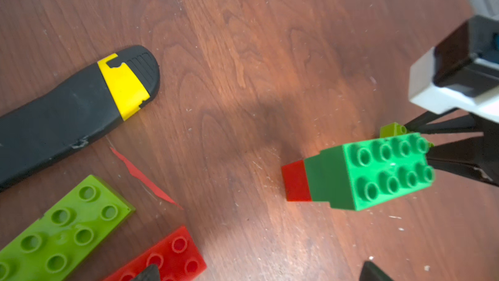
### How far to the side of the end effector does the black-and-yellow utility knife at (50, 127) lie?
128 mm to the left.

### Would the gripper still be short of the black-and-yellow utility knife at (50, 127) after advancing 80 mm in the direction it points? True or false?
False.

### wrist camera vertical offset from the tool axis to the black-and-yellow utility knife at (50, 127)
44 mm up.

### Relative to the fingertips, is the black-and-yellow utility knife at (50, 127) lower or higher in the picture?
Higher.

